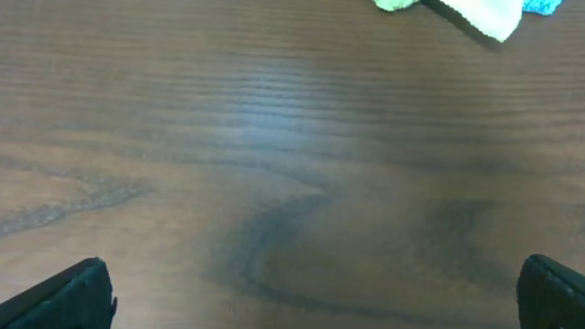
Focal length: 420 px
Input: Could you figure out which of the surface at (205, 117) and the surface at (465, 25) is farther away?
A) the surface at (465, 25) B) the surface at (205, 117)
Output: A) the surface at (465, 25)
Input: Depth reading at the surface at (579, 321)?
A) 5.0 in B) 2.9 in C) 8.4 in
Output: B) 2.9 in
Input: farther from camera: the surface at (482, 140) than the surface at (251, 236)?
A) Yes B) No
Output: A) Yes
